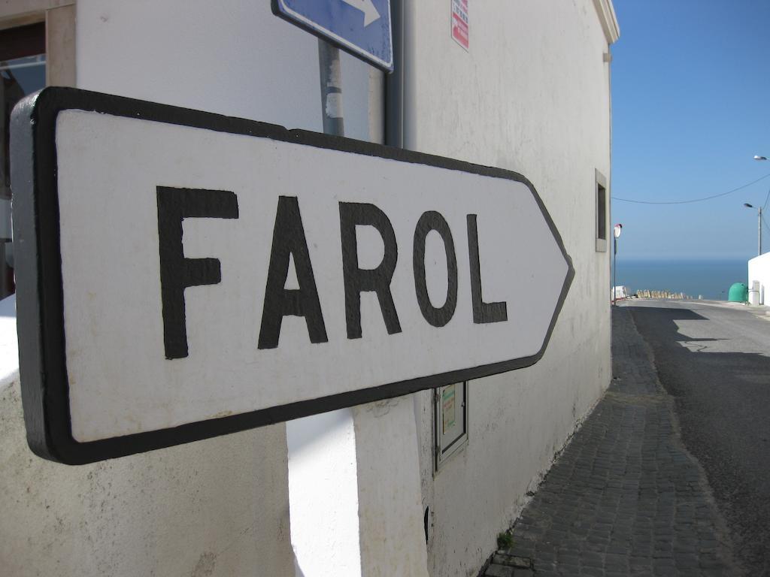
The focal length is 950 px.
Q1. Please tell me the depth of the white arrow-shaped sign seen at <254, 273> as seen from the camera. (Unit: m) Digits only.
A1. 1.38

